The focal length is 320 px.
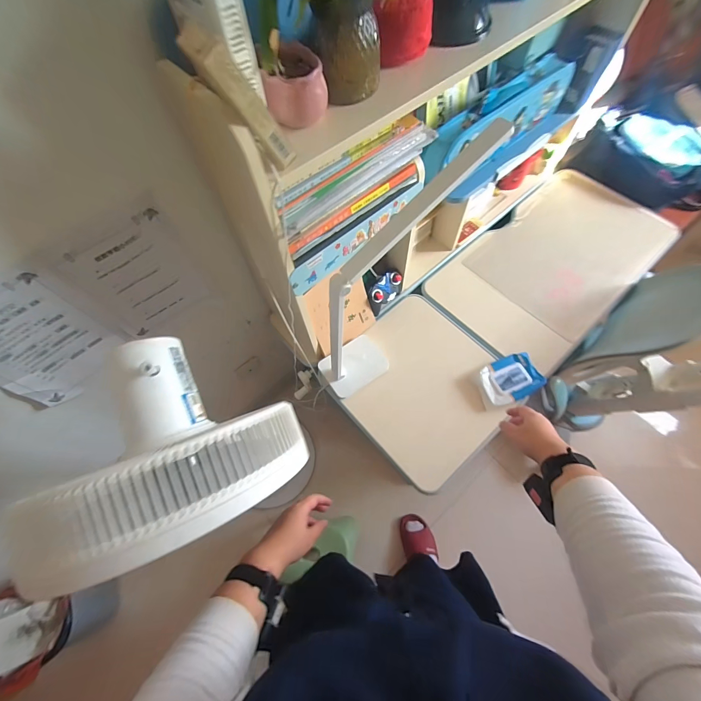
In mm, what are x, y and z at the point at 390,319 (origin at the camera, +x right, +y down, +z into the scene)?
(115, -90, 931)

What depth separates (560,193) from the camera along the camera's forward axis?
46.74 inches

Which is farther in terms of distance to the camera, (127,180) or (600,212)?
(600,212)

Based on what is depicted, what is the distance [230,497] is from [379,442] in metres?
0.530

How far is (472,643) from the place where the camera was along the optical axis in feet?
0.795

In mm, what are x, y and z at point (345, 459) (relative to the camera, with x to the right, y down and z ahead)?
(-21, 433, 1287)

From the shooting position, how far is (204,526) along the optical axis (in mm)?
319

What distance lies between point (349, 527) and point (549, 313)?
37.41 inches

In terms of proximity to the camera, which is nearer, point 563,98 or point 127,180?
point 127,180

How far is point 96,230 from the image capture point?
519mm

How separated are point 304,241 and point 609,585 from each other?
57.3 centimetres

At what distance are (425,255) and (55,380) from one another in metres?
0.998

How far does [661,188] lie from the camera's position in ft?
3.429

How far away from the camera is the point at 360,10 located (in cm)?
40.8

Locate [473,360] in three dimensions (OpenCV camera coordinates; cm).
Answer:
(32.2, 2.6, 84.7)

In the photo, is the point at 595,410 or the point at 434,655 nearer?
the point at 434,655

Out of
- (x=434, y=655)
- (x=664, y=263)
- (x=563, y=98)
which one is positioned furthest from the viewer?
(x=664, y=263)

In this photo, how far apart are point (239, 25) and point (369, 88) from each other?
0.697 feet

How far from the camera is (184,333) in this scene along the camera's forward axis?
2.638ft

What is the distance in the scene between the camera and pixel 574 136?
1105mm

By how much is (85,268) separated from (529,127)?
111.9cm

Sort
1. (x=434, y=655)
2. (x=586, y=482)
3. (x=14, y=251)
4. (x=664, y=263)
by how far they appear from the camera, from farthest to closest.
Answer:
(x=664, y=263) → (x=14, y=251) → (x=586, y=482) → (x=434, y=655)

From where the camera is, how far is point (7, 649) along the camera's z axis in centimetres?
85.7
